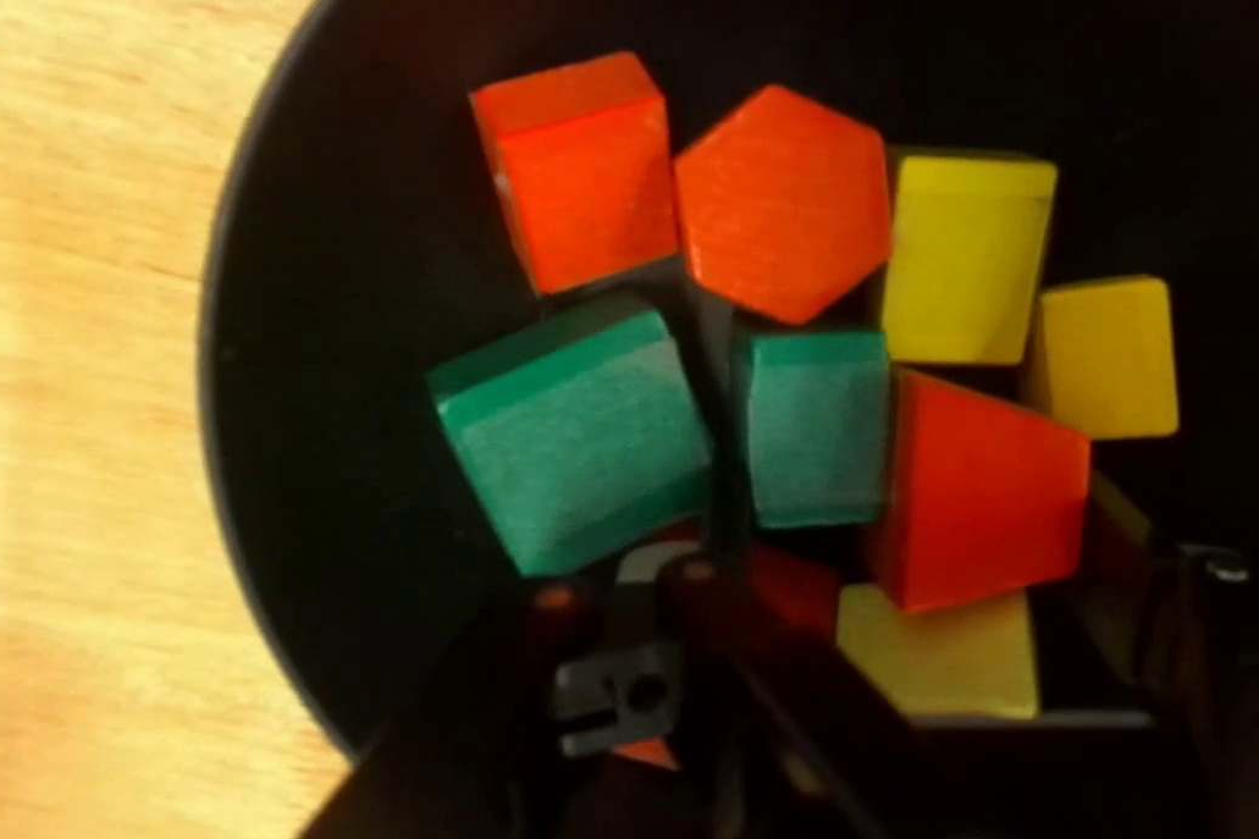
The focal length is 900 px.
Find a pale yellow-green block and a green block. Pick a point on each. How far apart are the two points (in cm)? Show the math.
Pale yellow-green block: pixel (971, 199), depth ≈ 14.6 cm
Green block: pixel (569, 417), depth ≈ 14.6 cm
Gap in the image plane ≈ 7.5 cm
Depth gap = 14.6 - 14.6 = 0.0 cm
Distance = sqrt(gap in the image plane^2 + depth gap^2) = sqrt(7.5^2 + 0.0^2) = 7.5 cm
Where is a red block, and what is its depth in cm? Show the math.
Pixel: (976, 535)
Opposite edges: (966, 602), (999, 400)
Size in the image = sqrt((999 - 966)^2 + (602 - 400)^2) = 205 px
Physical size ≈ 3.4 cm
Distance = focal length * physical size / size in the image = 900 * 3.4 / 205 = 14.9 cm
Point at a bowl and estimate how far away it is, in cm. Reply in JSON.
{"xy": [1209, 111], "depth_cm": 13.3}
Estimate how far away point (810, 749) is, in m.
0.082
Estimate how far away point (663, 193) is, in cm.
14.8
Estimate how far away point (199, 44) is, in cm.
16.9
